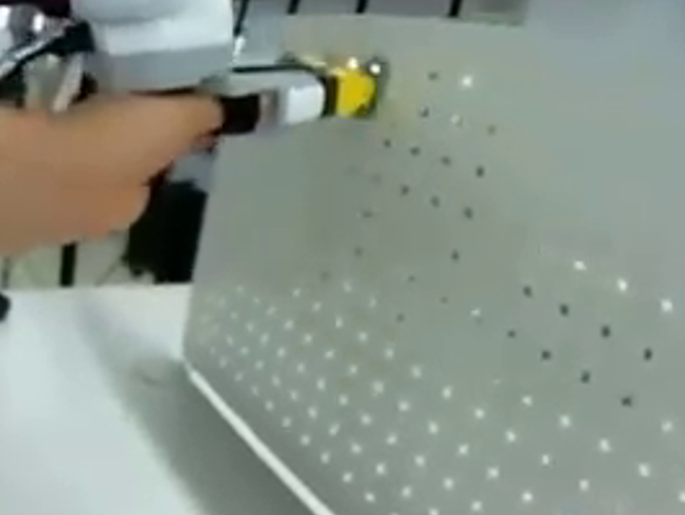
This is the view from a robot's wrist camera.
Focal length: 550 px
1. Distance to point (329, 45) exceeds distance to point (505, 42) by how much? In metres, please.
0.110
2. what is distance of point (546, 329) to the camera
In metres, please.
0.274
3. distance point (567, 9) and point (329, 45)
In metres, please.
2.747
